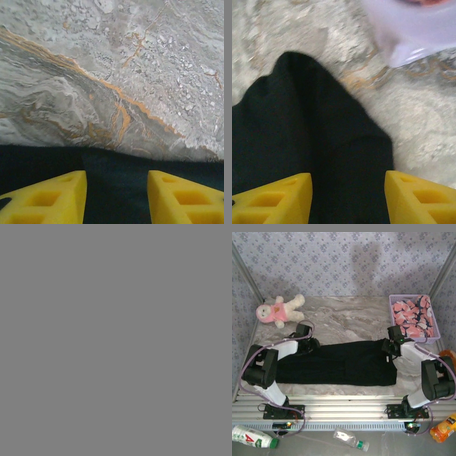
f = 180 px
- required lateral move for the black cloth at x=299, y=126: left
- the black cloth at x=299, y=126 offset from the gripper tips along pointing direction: 3.9 centimeters
